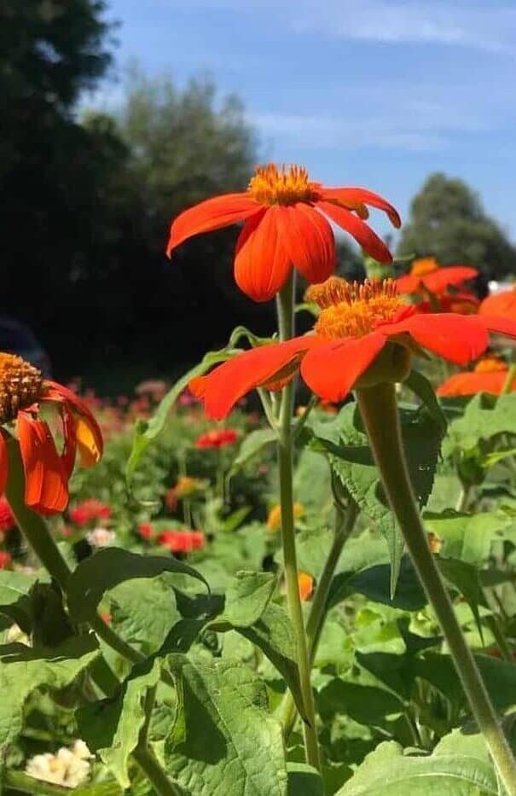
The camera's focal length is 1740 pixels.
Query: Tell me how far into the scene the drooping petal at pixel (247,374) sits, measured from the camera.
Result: Approx. 44.9 centimetres
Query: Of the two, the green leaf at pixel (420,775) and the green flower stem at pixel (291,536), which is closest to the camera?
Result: The green leaf
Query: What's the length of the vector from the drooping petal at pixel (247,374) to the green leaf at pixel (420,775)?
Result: Approx. 12.8 centimetres
